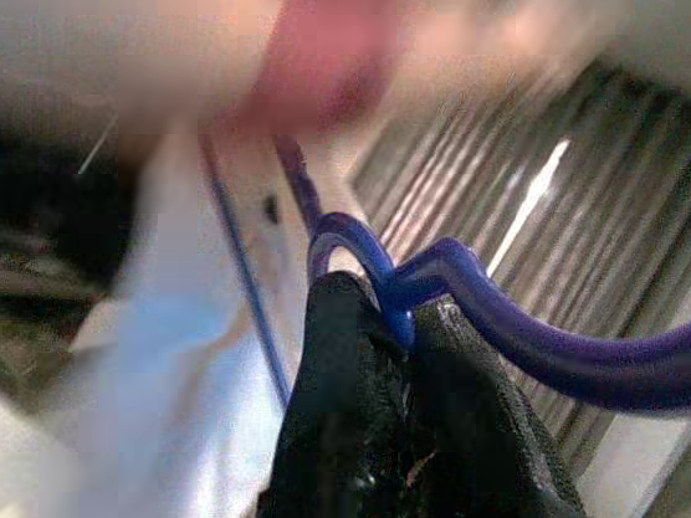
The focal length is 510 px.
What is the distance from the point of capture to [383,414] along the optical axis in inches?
2.39

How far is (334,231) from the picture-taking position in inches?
3.85

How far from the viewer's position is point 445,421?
0.205 feet

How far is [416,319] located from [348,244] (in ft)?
0.07

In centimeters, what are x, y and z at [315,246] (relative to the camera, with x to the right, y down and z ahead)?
(-0.7, -0.3, 11.3)

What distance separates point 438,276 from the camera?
0.07 meters

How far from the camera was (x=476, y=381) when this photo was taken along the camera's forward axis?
0.06 m

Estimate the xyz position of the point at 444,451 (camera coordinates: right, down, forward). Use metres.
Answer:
(0.012, 0.024, 0.061)

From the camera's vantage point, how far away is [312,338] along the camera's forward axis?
2.80 inches

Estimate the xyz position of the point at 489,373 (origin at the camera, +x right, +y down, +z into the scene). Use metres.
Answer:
(0.019, 0.015, 0.065)

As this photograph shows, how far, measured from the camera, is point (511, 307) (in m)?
0.07

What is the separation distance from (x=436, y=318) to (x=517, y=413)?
0.02m

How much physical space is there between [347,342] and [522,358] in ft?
0.07

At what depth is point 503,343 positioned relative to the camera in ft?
0.22

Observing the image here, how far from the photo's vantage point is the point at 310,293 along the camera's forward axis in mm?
79
